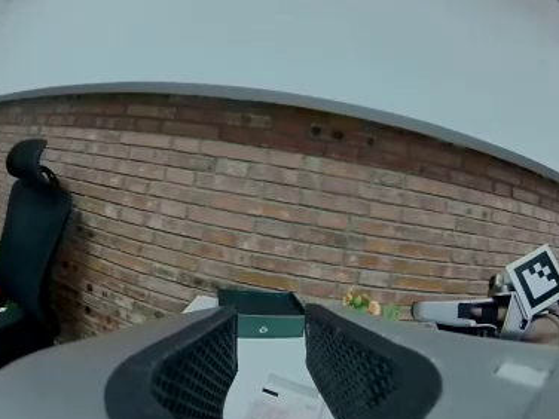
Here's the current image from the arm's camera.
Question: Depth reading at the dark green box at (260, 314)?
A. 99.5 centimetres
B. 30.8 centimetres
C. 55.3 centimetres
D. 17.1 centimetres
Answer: C.

